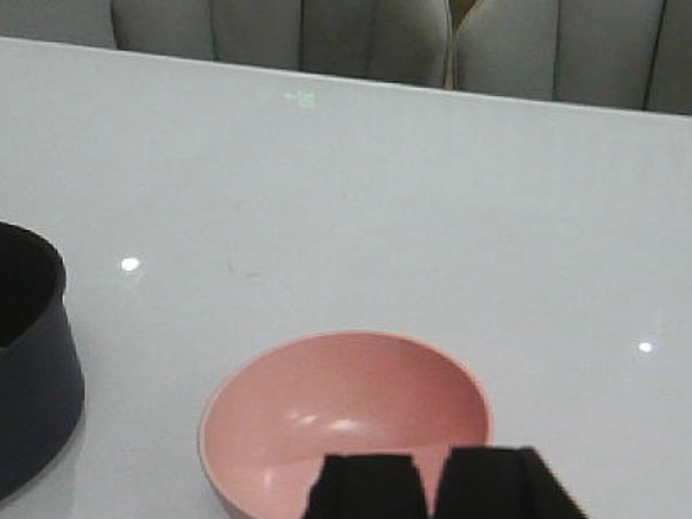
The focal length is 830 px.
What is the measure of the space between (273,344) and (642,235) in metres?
0.30

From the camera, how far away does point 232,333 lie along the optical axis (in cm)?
54.0

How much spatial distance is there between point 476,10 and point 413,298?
1.999ft

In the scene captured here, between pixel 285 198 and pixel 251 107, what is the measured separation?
0.21m

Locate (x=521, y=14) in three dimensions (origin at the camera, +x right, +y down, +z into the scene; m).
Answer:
(0.224, -0.312, 1.060)

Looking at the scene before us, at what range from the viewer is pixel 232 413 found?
0.40m

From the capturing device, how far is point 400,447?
41.6cm

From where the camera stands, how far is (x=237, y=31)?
4.068 feet

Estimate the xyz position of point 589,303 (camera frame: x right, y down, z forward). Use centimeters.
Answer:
(16.5, 3.0, 55.4)

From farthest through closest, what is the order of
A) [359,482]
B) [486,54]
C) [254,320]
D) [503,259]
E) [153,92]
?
[486,54] → [153,92] → [503,259] → [254,320] → [359,482]

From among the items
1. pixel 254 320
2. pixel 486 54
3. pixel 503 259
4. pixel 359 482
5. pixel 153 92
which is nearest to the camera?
pixel 359 482

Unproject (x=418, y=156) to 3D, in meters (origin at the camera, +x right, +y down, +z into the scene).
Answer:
(0.067, -0.094, 0.760)

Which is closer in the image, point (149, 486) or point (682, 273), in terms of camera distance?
point (149, 486)

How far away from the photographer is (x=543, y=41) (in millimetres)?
1080

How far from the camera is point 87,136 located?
817 millimetres

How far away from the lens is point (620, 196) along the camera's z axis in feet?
2.24

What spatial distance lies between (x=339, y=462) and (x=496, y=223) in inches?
21.96

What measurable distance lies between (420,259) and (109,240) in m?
0.24

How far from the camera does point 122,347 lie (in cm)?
53.2

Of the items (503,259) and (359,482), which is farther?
(503,259)

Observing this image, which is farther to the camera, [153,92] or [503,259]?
[153,92]

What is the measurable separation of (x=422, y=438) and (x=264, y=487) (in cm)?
8.1

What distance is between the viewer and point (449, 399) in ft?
1.36
